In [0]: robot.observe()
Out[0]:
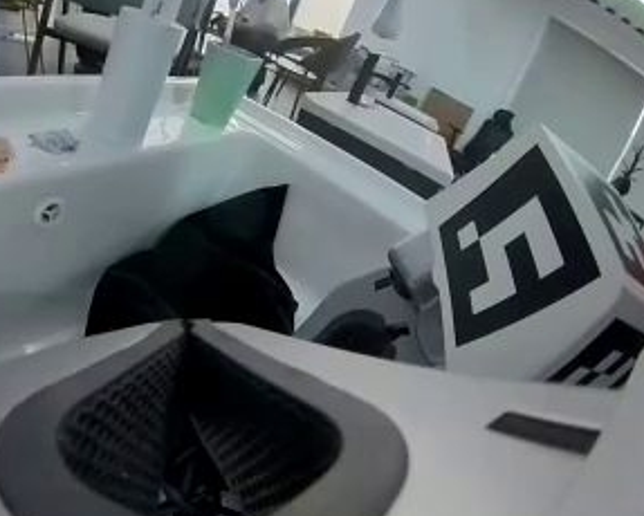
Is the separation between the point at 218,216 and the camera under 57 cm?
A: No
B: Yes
B

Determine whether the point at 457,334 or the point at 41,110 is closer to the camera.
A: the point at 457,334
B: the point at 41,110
A

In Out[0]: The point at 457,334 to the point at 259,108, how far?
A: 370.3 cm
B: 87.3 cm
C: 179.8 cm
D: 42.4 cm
D

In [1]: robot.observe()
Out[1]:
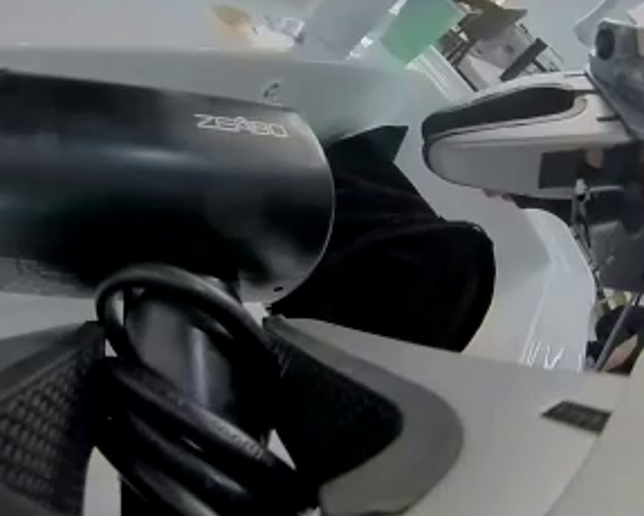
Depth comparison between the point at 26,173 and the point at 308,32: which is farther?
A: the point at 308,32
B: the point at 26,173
A

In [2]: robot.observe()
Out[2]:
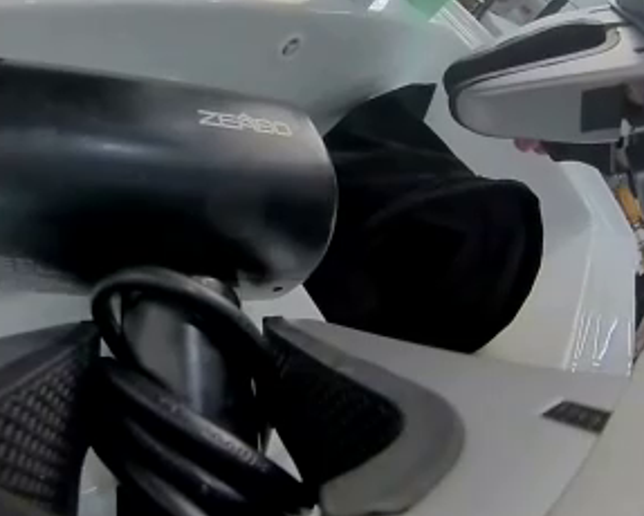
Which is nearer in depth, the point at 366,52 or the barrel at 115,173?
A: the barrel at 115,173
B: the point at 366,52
A

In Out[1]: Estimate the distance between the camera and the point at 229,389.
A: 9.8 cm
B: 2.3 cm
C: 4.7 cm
A

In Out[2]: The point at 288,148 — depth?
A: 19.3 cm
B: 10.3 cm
B

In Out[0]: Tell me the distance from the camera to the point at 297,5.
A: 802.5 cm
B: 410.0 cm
B

